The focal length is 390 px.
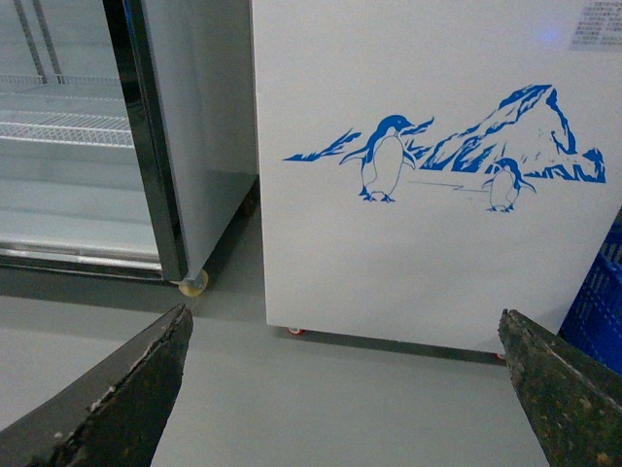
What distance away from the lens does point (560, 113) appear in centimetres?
46.8

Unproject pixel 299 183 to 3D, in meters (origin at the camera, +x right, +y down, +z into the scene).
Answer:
(-0.016, -0.081, 0.567)

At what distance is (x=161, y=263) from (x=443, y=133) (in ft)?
1.678

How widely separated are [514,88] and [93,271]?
2.567 feet

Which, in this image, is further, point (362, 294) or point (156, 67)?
point (362, 294)

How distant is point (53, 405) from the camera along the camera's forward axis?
65mm

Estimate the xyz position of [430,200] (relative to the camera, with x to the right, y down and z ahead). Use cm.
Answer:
(16.9, -5.4, 55.1)

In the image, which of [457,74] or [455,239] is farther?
[455,239]

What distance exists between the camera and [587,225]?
536mm

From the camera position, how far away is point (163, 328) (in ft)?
0.282

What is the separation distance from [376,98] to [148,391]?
47.7 cm

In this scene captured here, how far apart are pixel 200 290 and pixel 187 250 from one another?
15.9 cm

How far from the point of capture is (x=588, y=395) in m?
0.071

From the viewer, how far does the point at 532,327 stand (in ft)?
0.291

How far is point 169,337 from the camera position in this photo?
86 mm

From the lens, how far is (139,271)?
2.492 ft
